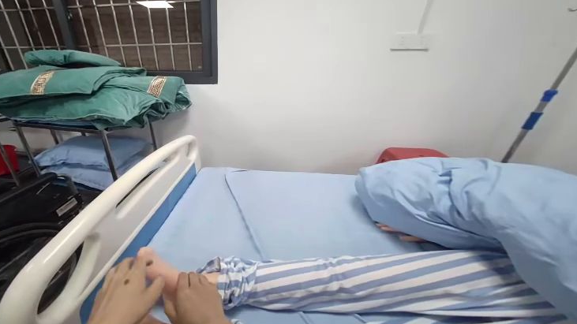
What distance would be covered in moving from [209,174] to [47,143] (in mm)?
1487

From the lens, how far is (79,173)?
122.3 cm

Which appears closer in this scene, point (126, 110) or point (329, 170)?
point (126, 110)

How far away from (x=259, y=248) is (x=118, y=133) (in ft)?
4.920

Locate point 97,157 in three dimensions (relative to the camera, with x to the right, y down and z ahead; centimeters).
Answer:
(-105.4, -2.5, 116.3)

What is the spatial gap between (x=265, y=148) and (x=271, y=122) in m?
0.185

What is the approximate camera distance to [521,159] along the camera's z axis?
1852 mm

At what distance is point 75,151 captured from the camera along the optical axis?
1.172 metres

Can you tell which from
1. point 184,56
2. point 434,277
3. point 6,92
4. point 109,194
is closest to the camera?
point 109,194

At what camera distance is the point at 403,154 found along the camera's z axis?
60.38 inches

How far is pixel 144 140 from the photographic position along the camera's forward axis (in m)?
1.460

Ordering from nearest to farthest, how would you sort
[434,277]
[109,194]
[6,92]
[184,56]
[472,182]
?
[109,194] < [434,277] < [472,182] < [6,92] < [184,56]

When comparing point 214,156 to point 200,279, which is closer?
point 200,279

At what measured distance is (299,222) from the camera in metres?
0.838

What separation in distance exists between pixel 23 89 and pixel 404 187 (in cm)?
154.9

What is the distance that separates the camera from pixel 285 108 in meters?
1.263

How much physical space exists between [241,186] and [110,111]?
0.649 m

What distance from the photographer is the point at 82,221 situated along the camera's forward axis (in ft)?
1.242

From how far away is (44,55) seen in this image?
2.528 ft

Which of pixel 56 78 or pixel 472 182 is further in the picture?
pixel 56 78

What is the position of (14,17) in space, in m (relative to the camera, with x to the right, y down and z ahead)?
(-1.693, -1.200, 1.060)

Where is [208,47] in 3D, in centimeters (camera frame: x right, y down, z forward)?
(-41.2, -80.4, 116.3)

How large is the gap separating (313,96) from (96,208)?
3.657 ft
